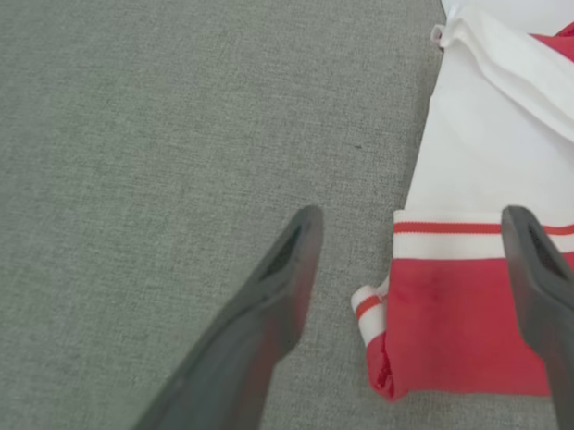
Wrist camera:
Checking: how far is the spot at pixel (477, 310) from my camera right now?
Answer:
0.144 meters.
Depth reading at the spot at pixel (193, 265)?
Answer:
0.179 meters.
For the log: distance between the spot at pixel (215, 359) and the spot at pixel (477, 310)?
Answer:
0.100 meters.
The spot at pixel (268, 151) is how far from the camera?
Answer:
0.195 meters.
